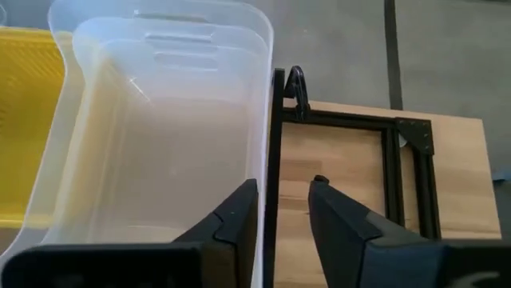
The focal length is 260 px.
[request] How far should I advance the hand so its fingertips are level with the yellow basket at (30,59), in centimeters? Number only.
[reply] 14.6
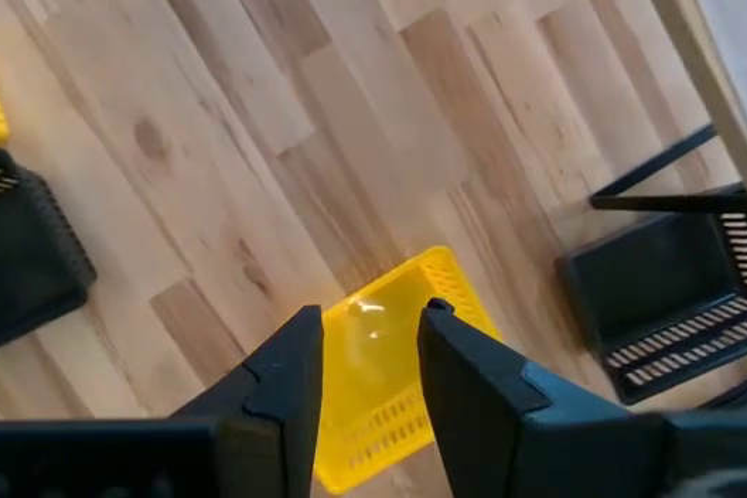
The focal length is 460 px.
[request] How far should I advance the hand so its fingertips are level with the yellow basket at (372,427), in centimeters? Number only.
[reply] 18.9
